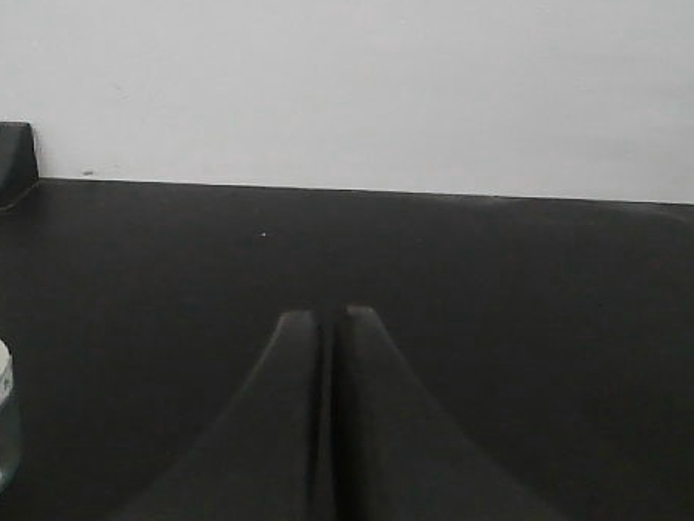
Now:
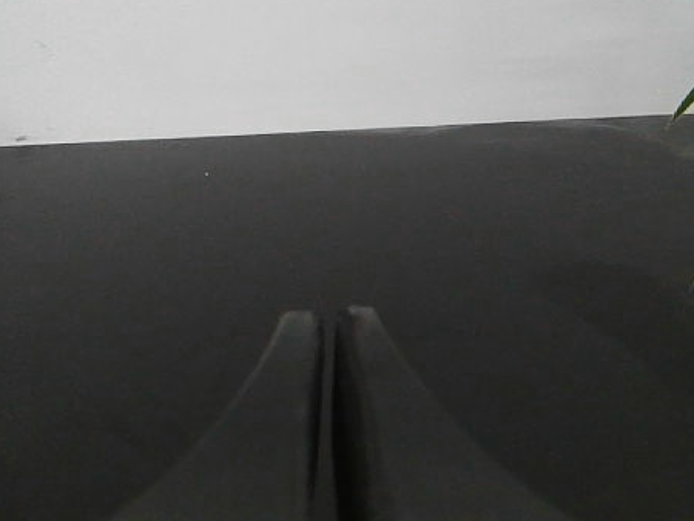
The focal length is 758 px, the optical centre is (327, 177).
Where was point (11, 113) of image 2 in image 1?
[81, 148]
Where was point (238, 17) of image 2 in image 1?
[307, 75]
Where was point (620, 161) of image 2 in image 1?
[682, 260]
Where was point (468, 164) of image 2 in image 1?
[524, 248]
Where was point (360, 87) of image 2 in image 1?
[421, 151]
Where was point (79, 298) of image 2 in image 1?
[137, 374]
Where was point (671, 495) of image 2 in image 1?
out of view
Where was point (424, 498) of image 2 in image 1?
on the gripper
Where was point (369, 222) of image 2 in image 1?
[421, 312]
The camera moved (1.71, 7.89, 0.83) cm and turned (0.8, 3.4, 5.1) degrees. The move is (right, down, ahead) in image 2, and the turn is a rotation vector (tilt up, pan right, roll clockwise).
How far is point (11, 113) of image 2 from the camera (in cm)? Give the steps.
Same point in image 1: (81, 148)
Lens distortion: small
Without the rotation = (81, 148) rotated by (-0.8, -3.4, -5.1) degrees = (29, 183)
Shift in y = 183 - 113 = 70 px
Pixels from centre = 183 - 177 = 6 px
Depth = (focal length × move down - pixels from centre × move ahead) / shift = (758 × 7.89 - 6 × 0.83) / 70 = (5980.62 - 4.98) / 70 = 5975.64 / 70 = 85.4 cm
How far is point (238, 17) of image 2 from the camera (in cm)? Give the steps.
Same point in image 1: (307, 75)
Lens distortion: small
Without the rotation = (307, 75) rotated by (-0.8, -3.4, -5.1) degrees = (253, 90)
Shift in y = 90 - 17 = 73 px
Pixels from centre = 90 - 177 = -87 px
Depth = (focal length × move down - pixels from centre × move ahead) / shift = (758 × 7.89 - (-87) × 0.83) / 73 = (5980.62 - (-72.21)) / 73 = 6052.83 / 73 = 82.9 cm
